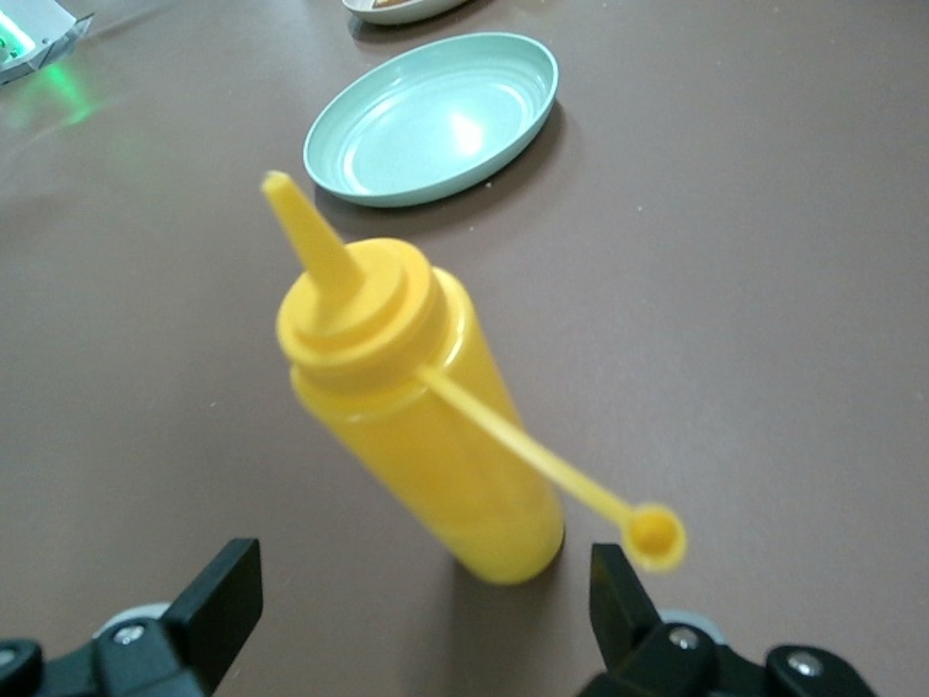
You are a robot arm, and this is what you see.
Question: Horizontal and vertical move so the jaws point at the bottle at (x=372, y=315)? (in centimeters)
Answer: left: 0.9 cm, then up: 7.2 cm

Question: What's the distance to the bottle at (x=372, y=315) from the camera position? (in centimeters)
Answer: ~11.2 cm

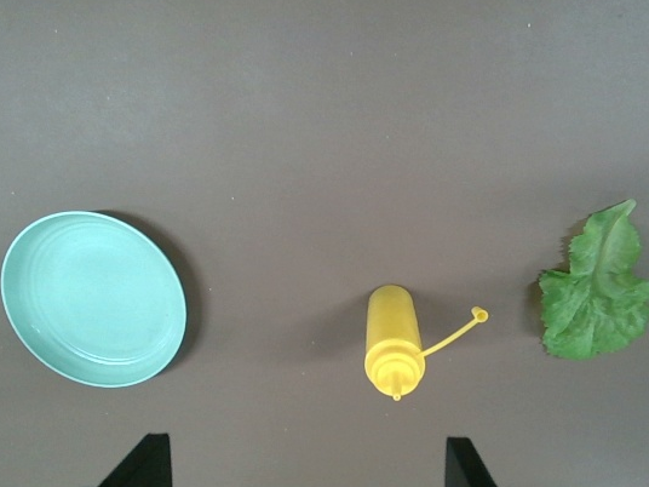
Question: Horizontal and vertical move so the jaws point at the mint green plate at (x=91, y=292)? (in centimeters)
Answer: left: 26.0 cm, then up: 0.3 cm

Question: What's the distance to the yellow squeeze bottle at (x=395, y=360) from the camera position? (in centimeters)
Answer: ~35.4 cm

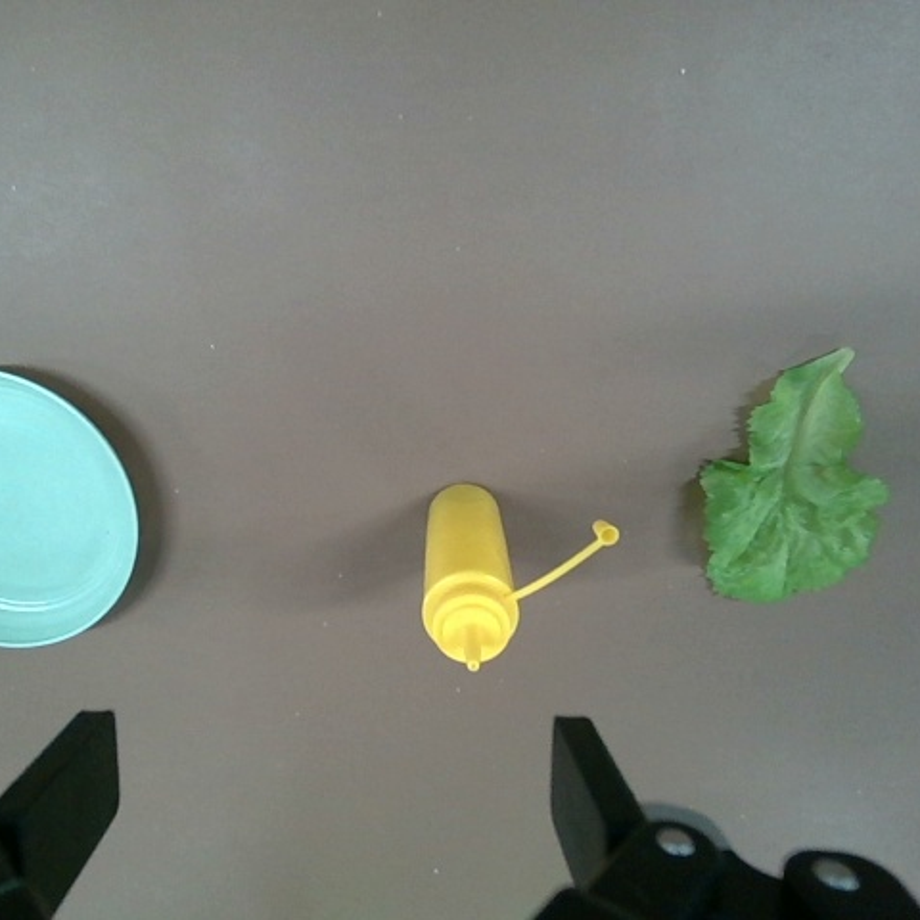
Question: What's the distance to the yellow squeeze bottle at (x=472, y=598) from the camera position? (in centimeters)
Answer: ~35.2 cm

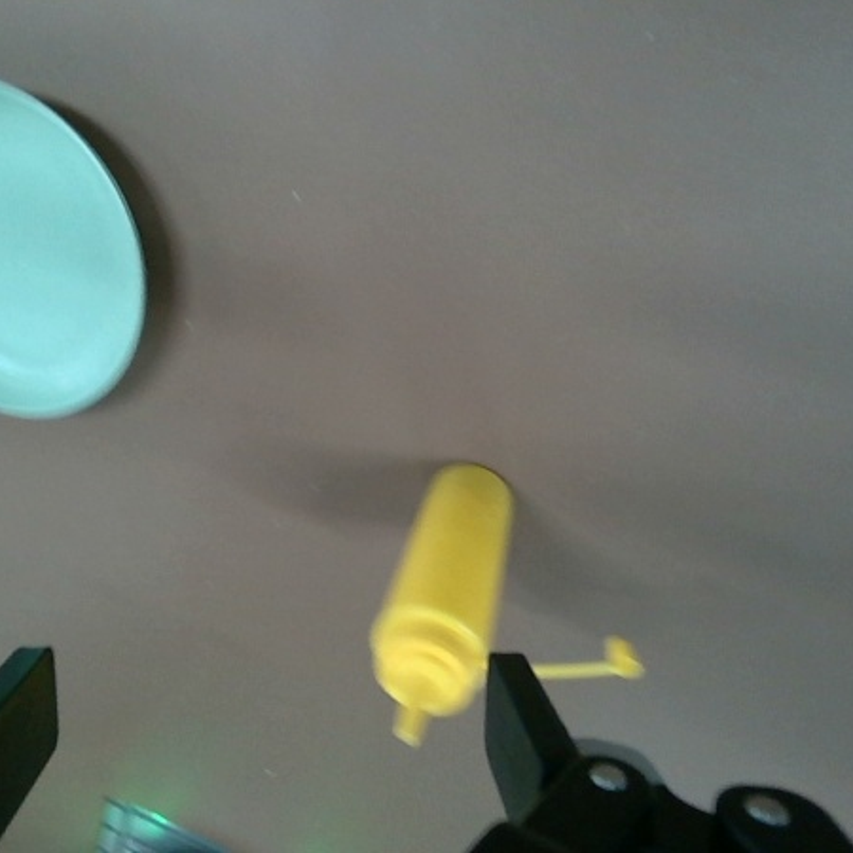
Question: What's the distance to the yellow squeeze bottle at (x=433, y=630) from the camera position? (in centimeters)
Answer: ~29.9 cm

